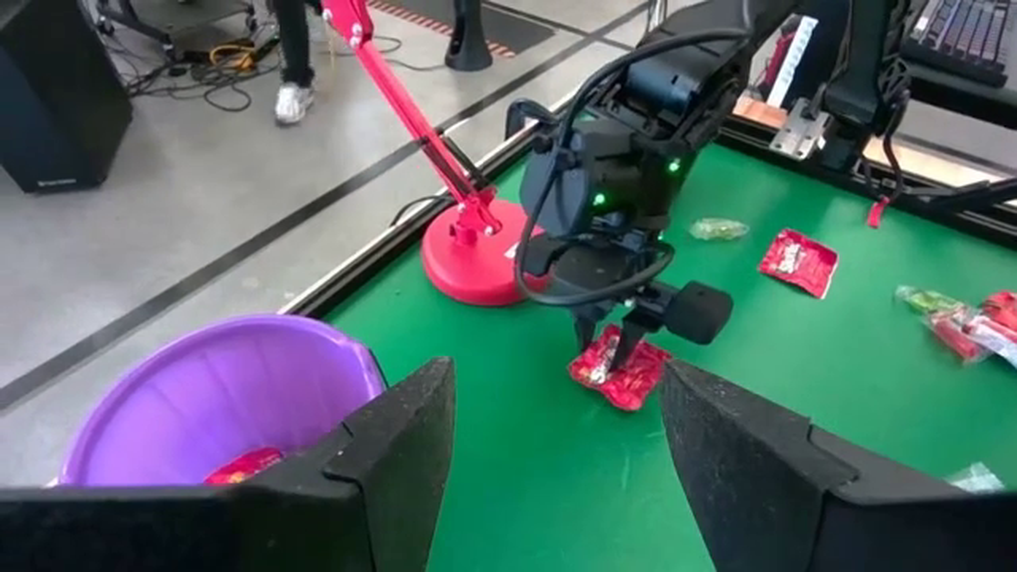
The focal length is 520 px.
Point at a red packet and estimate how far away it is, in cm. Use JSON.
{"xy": [800, 261], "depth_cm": 58.5}
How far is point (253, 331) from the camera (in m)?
0.341
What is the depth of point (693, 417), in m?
0.090
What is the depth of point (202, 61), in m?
2.641
